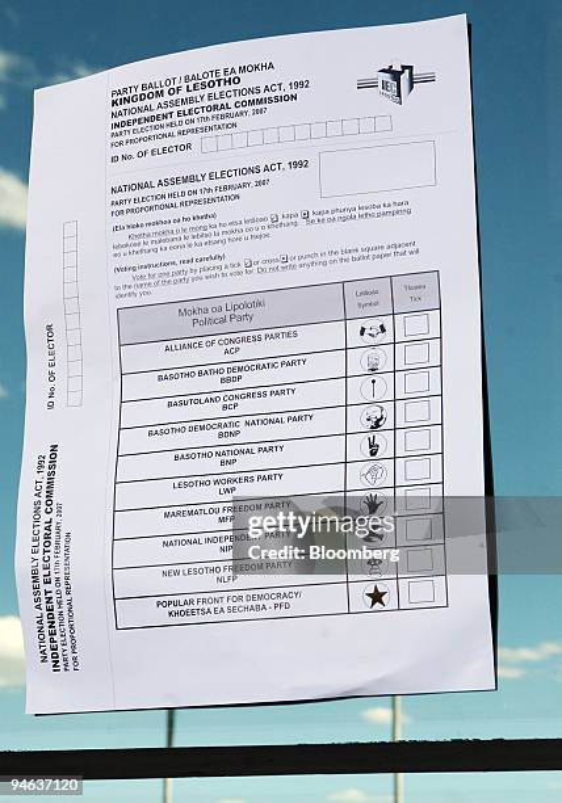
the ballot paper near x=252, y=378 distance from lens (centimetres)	84.2
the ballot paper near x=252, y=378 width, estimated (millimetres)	201
